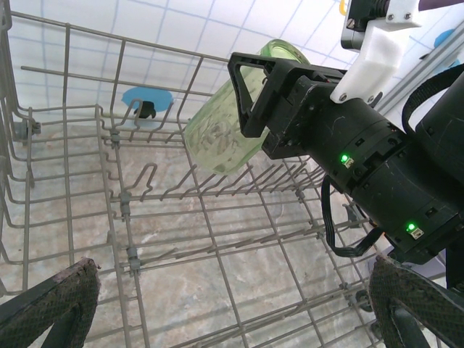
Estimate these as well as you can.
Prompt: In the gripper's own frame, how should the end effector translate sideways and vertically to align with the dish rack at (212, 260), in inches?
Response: left: 1.2 inches, down: 8.8 inches

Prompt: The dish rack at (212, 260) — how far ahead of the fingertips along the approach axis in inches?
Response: 9.3 inches

